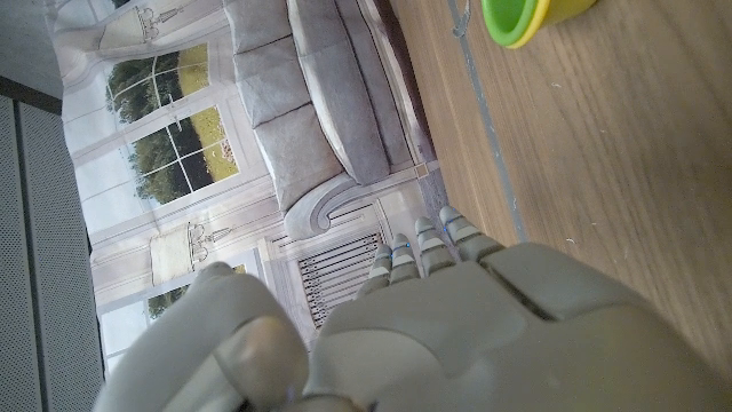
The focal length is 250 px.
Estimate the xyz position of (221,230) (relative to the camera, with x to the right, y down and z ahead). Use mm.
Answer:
(-317, 35, 577)

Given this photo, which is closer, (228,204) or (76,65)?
(228,204)

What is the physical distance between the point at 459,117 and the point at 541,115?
0.176 metres

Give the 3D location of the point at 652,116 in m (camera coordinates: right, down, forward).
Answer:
(0.133, -0.041, 0.117)

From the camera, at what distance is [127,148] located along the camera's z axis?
0.596 m

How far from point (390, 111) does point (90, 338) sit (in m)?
1.496

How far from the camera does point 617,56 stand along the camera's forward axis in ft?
0.413

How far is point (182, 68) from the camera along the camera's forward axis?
0.596m

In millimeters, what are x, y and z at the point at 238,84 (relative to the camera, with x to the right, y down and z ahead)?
(-274, -265, 568)

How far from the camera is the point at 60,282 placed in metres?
1.041

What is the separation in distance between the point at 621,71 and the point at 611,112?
19mm

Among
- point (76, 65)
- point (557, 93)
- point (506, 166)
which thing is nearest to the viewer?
point (557, 93)

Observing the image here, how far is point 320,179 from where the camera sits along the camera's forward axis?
0.556m

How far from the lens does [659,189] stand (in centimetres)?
12.1

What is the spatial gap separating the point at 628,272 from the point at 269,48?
69.6 cm

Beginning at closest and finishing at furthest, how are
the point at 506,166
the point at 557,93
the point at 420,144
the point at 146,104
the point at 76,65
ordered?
the point at 557,93 < the point at 506,166 < the point at 420,144 < the point at 146,104 < the point at 76,65

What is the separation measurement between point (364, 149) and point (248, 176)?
0.882 feet

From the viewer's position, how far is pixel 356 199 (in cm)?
53.9

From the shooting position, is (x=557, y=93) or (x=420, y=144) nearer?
(x=557, y=93)

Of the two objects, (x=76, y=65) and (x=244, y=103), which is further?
(x=76, y=65)

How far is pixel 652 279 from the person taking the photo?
136 millimetres

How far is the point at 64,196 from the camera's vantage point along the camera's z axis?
1.119 metres

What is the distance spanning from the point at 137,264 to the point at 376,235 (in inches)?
22.18
